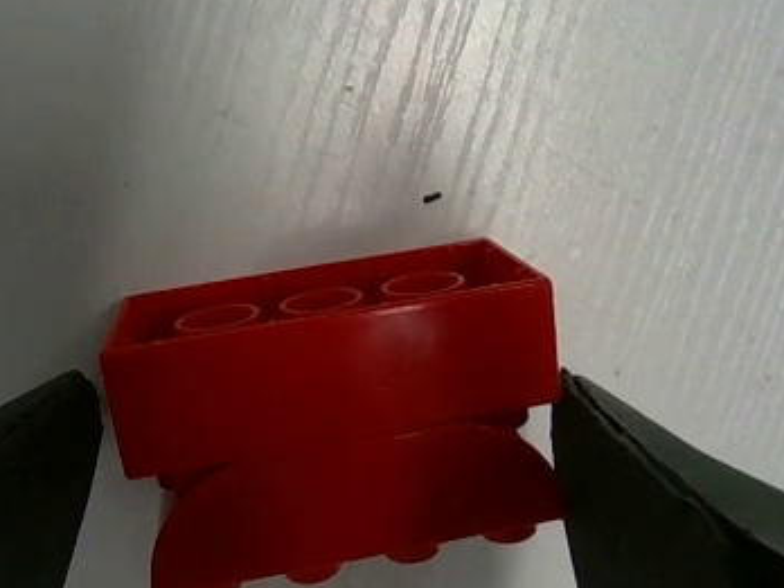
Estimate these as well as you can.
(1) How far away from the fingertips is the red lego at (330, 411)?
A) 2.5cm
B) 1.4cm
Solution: A) 2.5cm
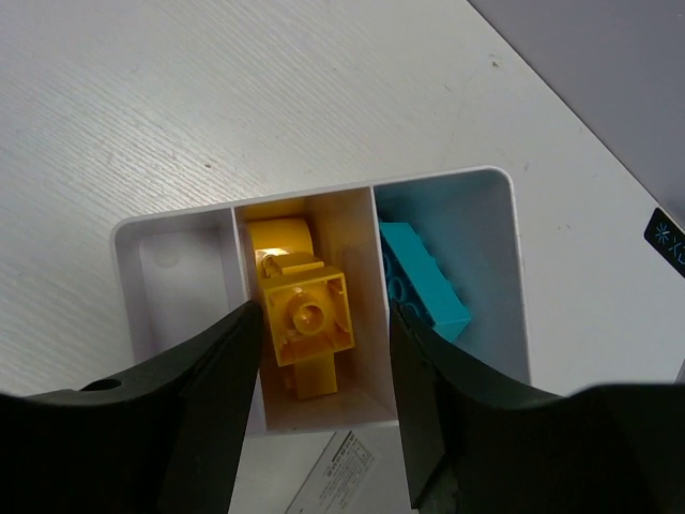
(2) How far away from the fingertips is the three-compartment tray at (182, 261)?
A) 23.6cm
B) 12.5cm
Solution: B) 12.5cm
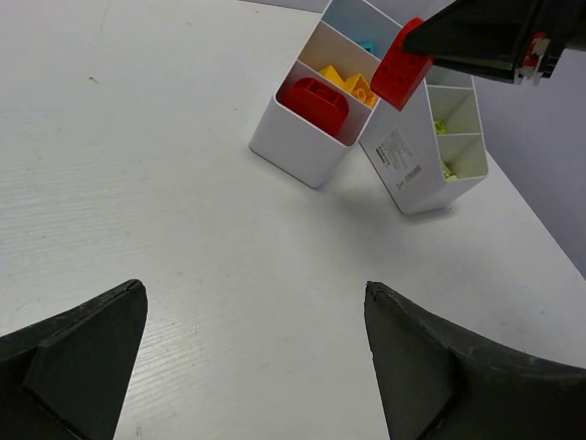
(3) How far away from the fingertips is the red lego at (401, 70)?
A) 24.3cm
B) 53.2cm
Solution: A) 24.3cm
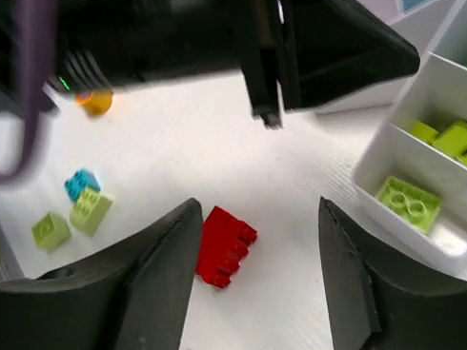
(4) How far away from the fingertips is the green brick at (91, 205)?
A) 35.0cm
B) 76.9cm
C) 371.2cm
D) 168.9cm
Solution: A) 35.0cm
